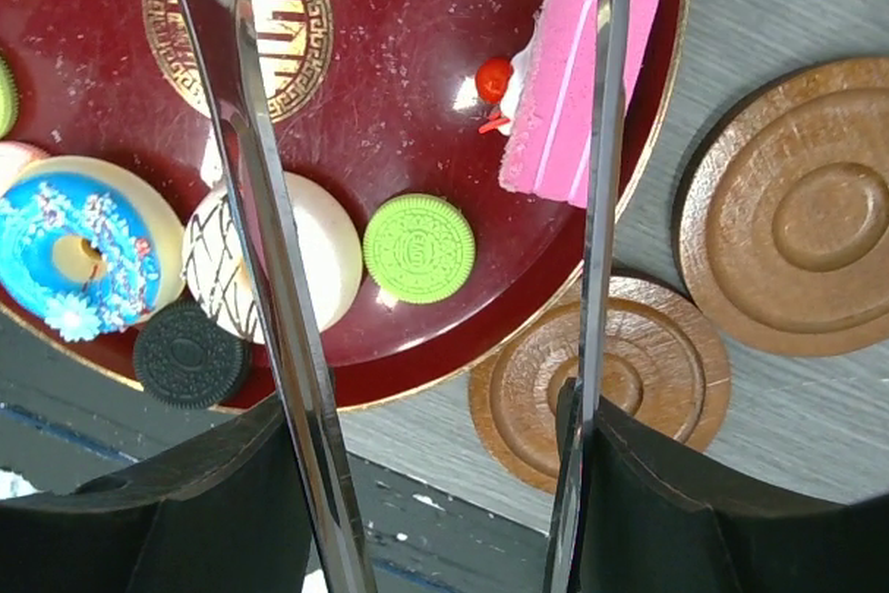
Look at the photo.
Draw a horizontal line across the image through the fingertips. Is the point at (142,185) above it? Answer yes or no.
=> Yes.
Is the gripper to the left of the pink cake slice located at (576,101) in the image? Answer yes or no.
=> yes
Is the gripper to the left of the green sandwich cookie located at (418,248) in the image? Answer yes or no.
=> no
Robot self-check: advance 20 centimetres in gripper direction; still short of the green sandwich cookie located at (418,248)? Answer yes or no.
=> no
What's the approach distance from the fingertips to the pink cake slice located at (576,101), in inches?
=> The pink cake slice located at (576,101) is 3.4 inches ahead.
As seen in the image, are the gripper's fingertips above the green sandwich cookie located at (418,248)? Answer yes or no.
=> No.
